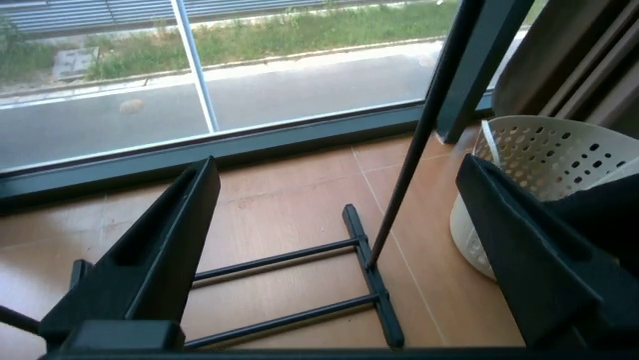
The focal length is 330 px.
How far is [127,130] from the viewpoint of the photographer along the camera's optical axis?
118.4 cm

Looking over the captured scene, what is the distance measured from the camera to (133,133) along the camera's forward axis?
3.868ft

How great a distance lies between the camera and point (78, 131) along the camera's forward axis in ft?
3.70

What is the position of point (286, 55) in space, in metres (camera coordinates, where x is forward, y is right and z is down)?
(1.219, -0.113, -0.467)

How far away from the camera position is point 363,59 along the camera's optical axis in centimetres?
125.9

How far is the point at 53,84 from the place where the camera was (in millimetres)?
1081

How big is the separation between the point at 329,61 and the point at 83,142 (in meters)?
0.94

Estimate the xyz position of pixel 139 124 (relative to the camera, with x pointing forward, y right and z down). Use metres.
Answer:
(1.174, -0.640, -0.202)

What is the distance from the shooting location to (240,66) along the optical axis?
1161 millimetres

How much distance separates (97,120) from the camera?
1128 millimetres

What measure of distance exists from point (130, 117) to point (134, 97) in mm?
82

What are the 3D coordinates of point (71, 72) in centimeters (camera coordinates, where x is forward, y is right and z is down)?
(107.6, -81.4, -35.8)

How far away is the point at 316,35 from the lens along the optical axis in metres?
1.22

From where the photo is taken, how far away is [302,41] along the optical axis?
1230 millimetres
